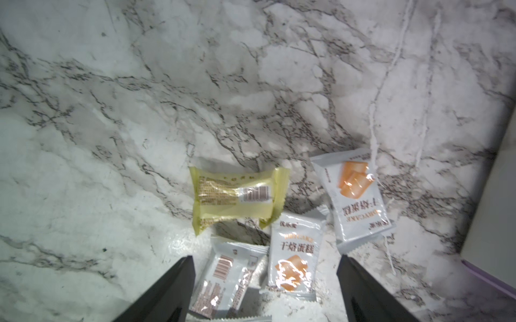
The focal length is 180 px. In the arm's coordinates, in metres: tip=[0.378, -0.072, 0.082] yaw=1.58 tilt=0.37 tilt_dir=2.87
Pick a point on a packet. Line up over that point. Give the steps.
Packet: at (232, 196)
Spot straight below the gripper: (256, 219)
Error right in the image ≈ -0.020 m
Error up in the image ≈ 0.020 m
Image right, in the arm's axes = (cos(yaw), sin(yaw)) = (cos(1.58), sin(1.58)) = (-0.009, 1.000)
Image up, in the arm's axes = (-sin(yaw), cos(yaw)) = (-1.000, -0.009)
Move = error right × image right + error up × image up = -0.020 × (-0.009, 1.000) + 0.020 × (-1.000, -0.009) = (-0.020, -0.020) m
New position = tip + move = (0.378, -0.072) + (-0.020, -0.020) = (0.358, -0.092) m
Distance to move = √((-0.020)² + (-0.020)²) = 0.028 m
Already lined up (within 0.02 m)? 0.028 ≥ 0.02, so no
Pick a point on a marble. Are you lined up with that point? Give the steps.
Marble: at (142, 88)
Spot straight below the gripper: (256, 219)
Error right in the image ≈ -0.092 m
Error up in the image ≈ 0.103 m
Image right, in the arm's axes = (cos(yaw), sin(yaw)) = (cos(1.58), sin(1.58)) = (-0.009, 1.000)
Image up, in the arm's axes = (-sin(yaw), cos(yaw)) = (-1.000, -0.009)
Move = error right × image right + error up × image up = -0.092 × (-0.009, 1.000) + 0.103 × (-1.000, -0.009) = (-0.102, -0.093) m
New position = tip + move = (0.378, -0.072) + (-0.102, -0.093) = (0.276, -0.165) m
Distance to move = √((-0.102)² + (-0.093)²) = 0.138 m
Lined up (within 0.02 m)? 0.138 ≥ 0.02, so no
